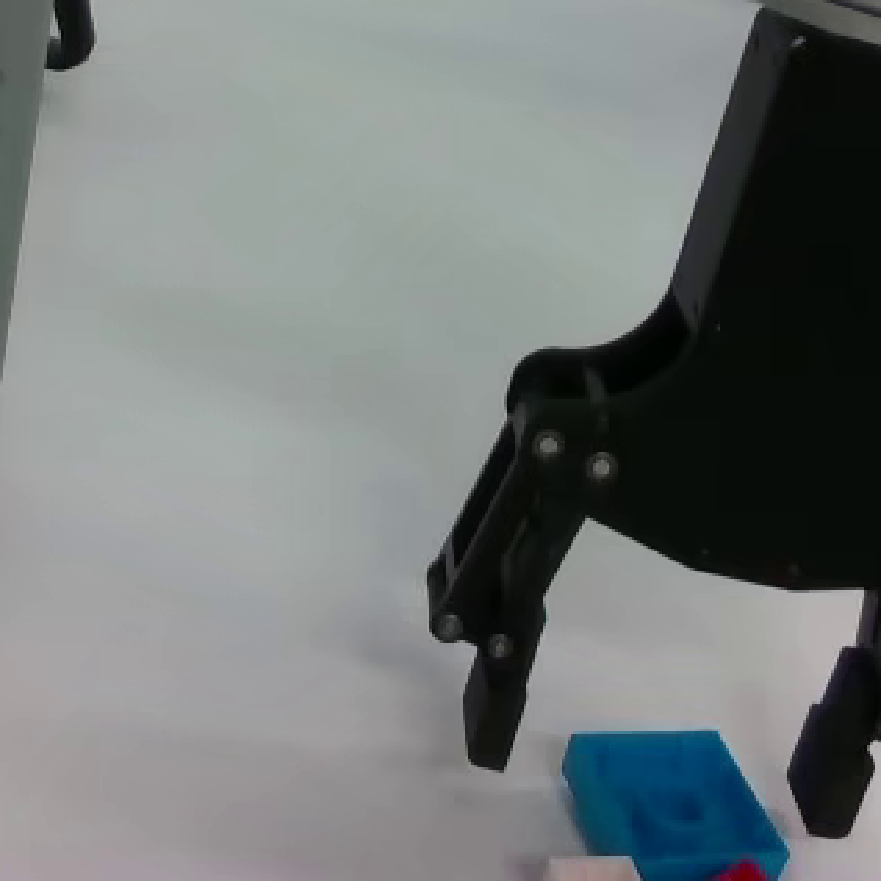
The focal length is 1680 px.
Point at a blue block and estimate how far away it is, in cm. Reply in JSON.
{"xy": [669, 799], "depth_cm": 31.5}
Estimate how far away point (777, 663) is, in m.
0.367
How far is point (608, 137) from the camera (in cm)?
61.9
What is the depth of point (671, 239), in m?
0.546
